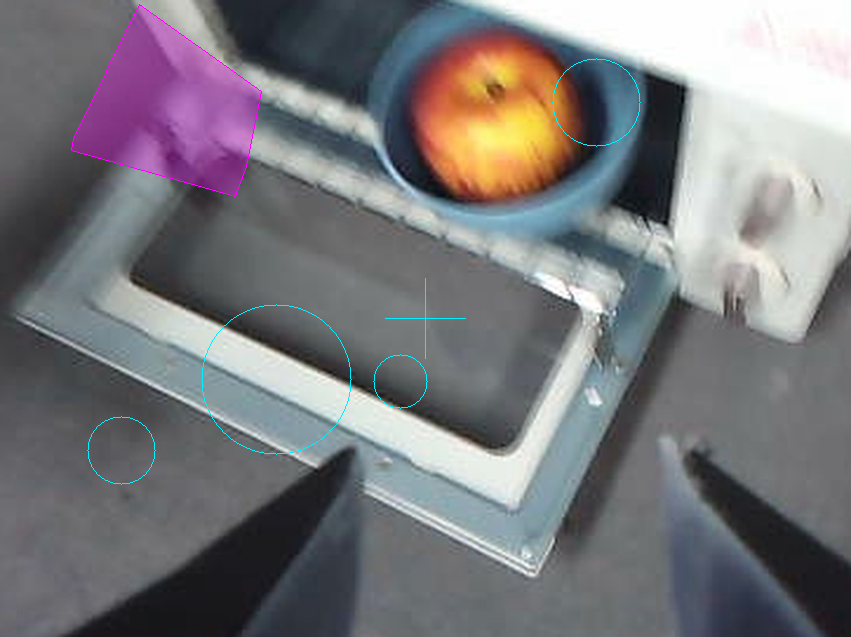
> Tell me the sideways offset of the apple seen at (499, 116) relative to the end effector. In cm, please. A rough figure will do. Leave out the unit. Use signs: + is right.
-1
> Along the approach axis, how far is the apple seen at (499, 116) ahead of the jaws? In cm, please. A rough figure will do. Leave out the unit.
32
